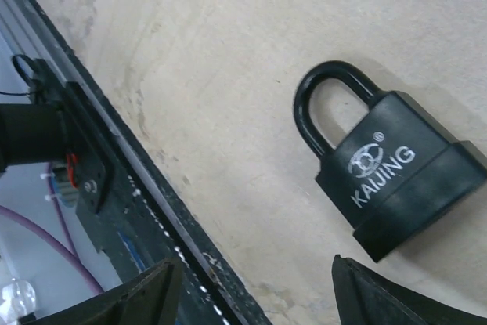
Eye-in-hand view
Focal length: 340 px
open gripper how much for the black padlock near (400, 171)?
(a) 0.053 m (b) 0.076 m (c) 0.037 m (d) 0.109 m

a

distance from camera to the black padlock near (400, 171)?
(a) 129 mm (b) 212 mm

a

